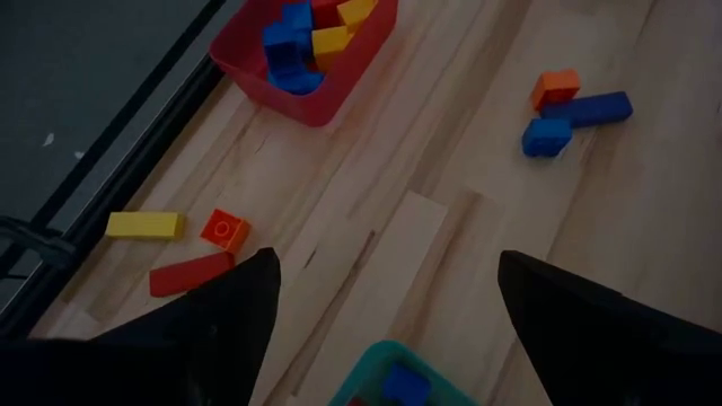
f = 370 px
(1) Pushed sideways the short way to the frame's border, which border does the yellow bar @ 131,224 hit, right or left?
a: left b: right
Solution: a: left
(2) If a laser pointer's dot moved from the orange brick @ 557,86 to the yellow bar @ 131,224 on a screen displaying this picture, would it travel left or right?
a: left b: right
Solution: a: left
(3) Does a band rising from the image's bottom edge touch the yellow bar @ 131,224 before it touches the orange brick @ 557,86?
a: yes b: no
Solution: a: yes
